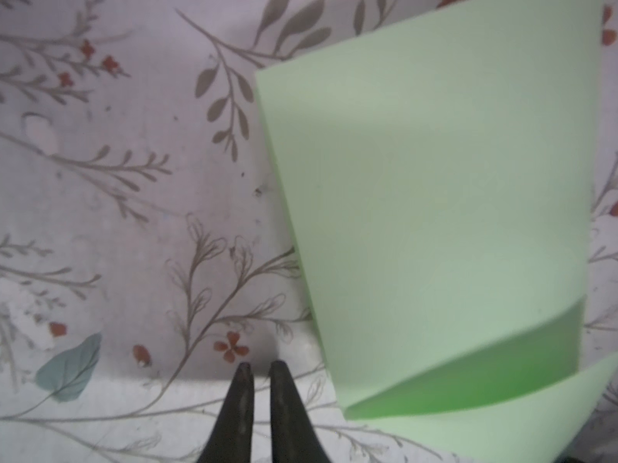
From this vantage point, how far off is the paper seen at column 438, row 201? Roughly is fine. Roughly 87 mm
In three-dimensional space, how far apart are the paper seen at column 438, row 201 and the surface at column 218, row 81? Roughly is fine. Roughly 74 mm
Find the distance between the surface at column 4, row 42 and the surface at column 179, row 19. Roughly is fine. Roughly 48 mm
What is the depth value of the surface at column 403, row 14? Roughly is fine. Roughly 77 mm
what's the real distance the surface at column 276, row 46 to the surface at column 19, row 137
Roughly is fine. Roughly 79 mm
